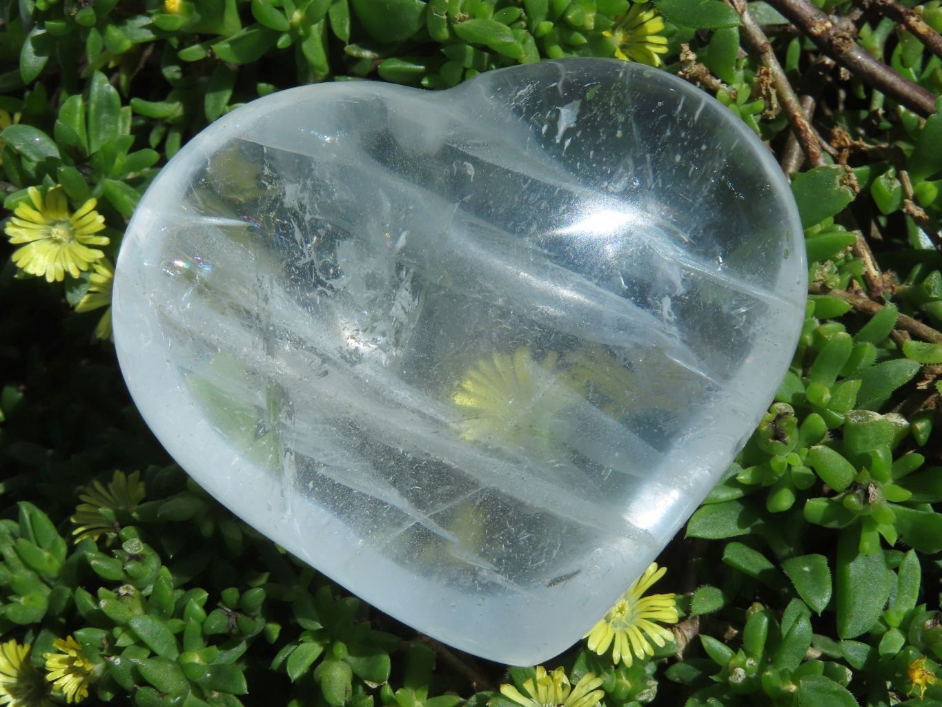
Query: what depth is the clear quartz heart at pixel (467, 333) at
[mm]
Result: 180
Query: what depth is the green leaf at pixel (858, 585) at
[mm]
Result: 205
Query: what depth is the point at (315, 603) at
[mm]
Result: 210
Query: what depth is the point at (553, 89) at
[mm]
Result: 193
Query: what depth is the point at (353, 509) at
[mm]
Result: 182
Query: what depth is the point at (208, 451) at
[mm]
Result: 182
